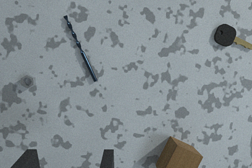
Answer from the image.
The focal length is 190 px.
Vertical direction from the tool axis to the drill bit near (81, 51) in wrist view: Up
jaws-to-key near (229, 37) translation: Right: 123 mm, up: 61 mm, forward: 93 mm
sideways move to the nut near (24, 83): Left: 56 mm
